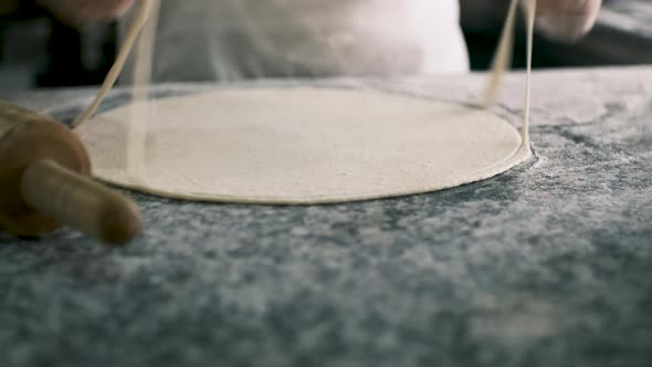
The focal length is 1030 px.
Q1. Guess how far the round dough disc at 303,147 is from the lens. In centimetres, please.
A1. It's roughly 77.5 centimetres from the lens.

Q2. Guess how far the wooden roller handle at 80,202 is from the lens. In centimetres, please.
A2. It's roughly 54.7 centimetres from the lens.

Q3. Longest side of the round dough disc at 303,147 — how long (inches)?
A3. Best guess, 13.2 inches.

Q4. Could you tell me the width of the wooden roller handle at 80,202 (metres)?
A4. 0.028 metres, roughly.

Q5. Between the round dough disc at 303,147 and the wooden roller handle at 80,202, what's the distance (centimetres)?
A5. roughly 25.7 centimetres

